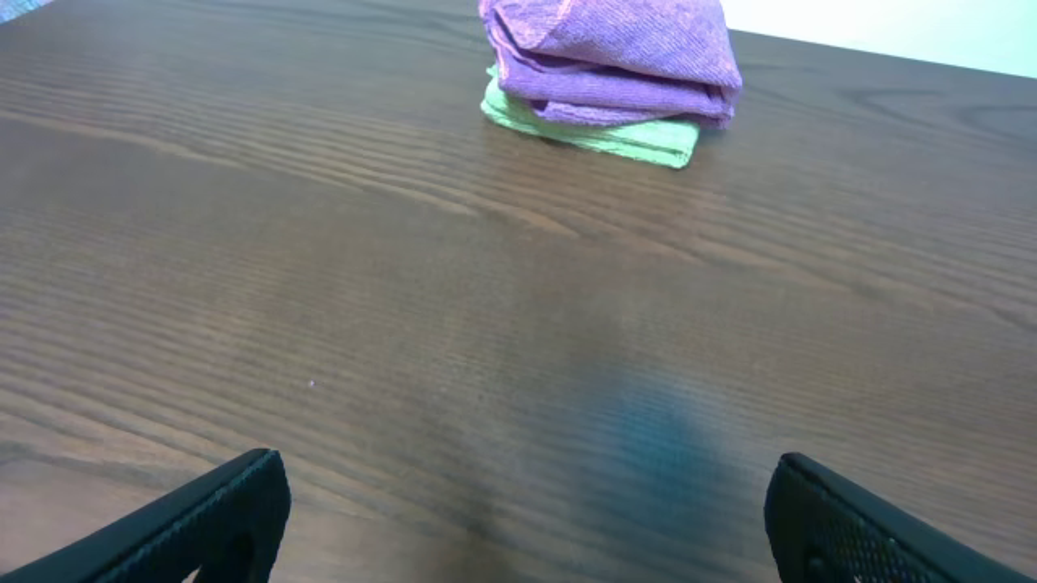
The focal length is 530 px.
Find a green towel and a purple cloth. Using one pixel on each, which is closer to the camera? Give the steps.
Green towel: at (657, 143), depth ≈ 35.4 cm
Purple cloth: at (610, 62), depth ≈ 31.5 cm
Compare the depths: 31.5 < 35.4
Closer: purple cloth
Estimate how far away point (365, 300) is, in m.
0.273
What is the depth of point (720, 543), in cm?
20.5
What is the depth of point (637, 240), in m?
0.315
